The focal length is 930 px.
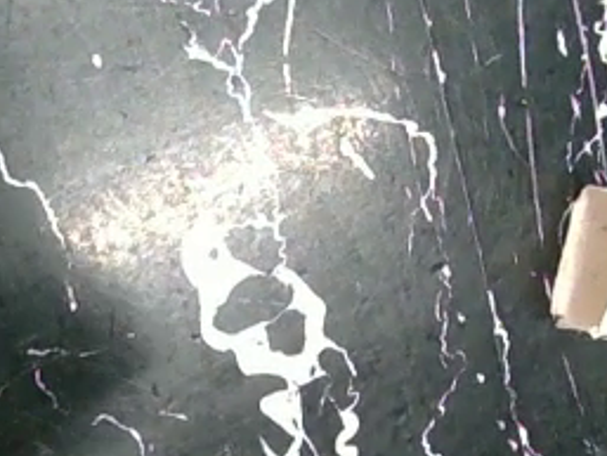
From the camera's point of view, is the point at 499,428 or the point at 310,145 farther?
the point at 499,428

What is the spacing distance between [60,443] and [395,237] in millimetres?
81

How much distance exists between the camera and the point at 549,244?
21.5 cm

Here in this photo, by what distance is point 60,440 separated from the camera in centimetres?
17.6

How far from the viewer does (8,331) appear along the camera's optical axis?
0.167 meters

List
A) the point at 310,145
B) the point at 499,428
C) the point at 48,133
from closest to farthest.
1. the point at 48,133
2. the point at 310,145
3. the point at 499,428

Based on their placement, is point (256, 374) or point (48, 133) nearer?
point (48, 133)

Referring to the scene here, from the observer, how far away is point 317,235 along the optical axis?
0.623 ft

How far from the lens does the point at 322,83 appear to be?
7.21 inches

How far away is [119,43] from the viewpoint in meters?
0.166

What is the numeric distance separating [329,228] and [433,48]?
0.133 ft

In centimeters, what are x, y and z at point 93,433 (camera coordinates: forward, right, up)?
(17.8, -4.2, -4.0)

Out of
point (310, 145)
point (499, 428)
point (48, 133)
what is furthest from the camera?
point (499, 428)

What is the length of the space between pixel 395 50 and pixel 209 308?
6.2cm

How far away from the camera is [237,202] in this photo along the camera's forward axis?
0.181 m

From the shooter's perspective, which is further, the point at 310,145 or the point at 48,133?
the point at 310,145

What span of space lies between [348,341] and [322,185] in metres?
0.035

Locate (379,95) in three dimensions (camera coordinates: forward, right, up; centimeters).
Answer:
(18.9, 1.5, 2.5)

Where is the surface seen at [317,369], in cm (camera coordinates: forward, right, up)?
(19.7, 0.3, -3.0)

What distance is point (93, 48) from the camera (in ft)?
0.537

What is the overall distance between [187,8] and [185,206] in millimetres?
35

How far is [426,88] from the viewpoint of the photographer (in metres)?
0.193

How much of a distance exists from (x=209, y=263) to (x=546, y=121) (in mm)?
81
